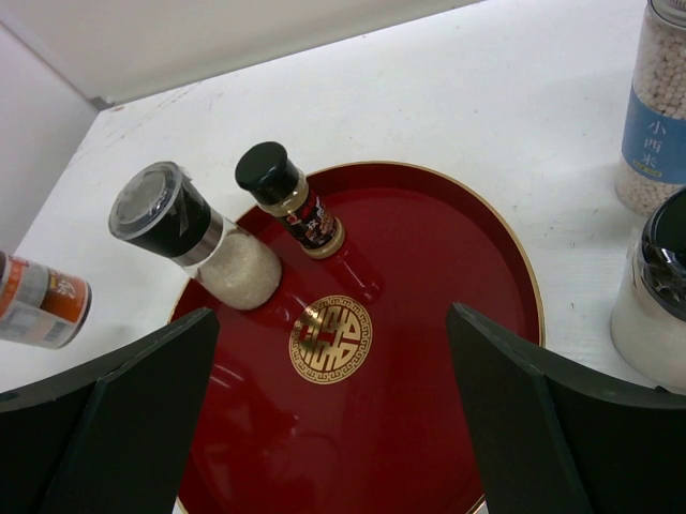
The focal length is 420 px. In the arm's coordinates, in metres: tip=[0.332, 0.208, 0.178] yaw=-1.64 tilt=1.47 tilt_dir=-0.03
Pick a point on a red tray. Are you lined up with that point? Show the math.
Red tray: pixel (332, 414)
Where the gripper would land, going straight down: (439, 413)
Error right in the image ≈ -0.075 m
Error up in the image ≈ 0.007 m
Image right, in the arm's axes = (cos(yaw), sin(yaw)) = (cos(-1.64), sin(-1.64)) = (-0.069, -0.998)
Image up, in the arm's axes = (-sin(yaw), cos(yaw)) = (0.998, -0.069)
Move = error right × image right + error up × image up = -0.075 × (-0.069, -0.998) + 0.007 × (0.998, -0.069) = (0.012, 0.074) m
New position = tip + move = (0.332, 0.208) + (0.012, 0.074) = (0.344, 0.282) m
Distance to move = √(0.012² + 0.074²) = 0.075 m
Lined up (within 0.02 m)? 0.075 ≥ 0.02, so no
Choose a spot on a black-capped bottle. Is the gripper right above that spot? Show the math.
Black-capped bottle: pixel (282, 192)
Where the gripper would land, going straight down: (439, 413)
Error right in the image ≈ -0.068 m
Error up in the image ≈ 0.136 m
Image right, in the arm's axes = (cos(yaw), sin(yaw)) = (cos(-1.64), sin(-1.64)) = (-0.069, -0.998)
Image up, in the arm's axes = (-sin(yaw), cos(yaw)) = (0.998, -0.069)
Move = error right × image right + error up × image up = -0.068 × (-0.069, -0.998) + 0.136 × (0.998, -0.069) = (0.140, 0.058) m
New position = tip + move = (0.332, 0.208) + (0.140, 0.058) = (0.472, 0.266) m
Distance to move = √(0.140² + 0.058²) = 0.152 m
Lined up (within 0.02 m)? 0.152 ≥ 0.02, so no
